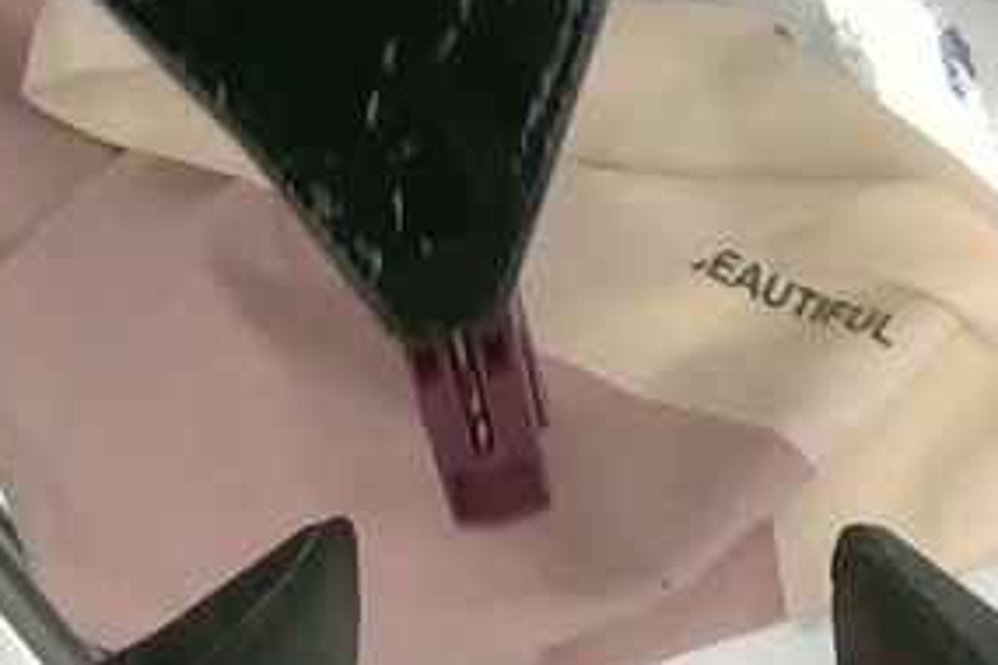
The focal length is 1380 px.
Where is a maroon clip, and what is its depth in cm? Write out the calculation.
Position in the image: (481, 397)
Edge pixels: (430, 434), (542, 406)
Span in the image = sqrt((542 - 430)^2 + (434 - 406)^2) = 115 px
True span ≈ 1.3 cm
Depth = focal length * true span / span in the image = 1380 * 1.3 / 115 = 15.6 cm
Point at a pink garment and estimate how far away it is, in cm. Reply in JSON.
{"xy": [183, 390], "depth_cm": 25.5}
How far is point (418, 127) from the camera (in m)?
0.12
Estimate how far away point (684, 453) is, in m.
0.28
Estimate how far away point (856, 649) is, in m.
0.14
